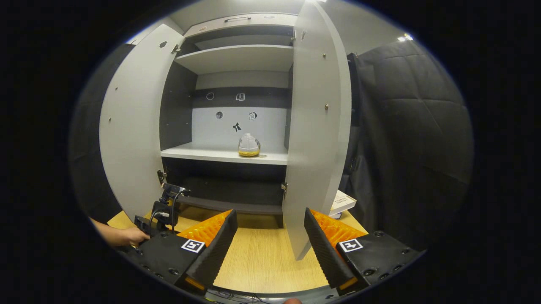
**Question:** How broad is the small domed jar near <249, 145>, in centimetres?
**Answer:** Roughly 6.6 centimetres

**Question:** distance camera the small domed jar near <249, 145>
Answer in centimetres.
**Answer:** Roughly 39.5 centimetres

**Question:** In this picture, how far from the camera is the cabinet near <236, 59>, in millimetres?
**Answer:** Roughly 416 millimetres

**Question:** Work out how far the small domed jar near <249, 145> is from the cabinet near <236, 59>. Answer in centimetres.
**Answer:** Roughly 43.5 centimetres

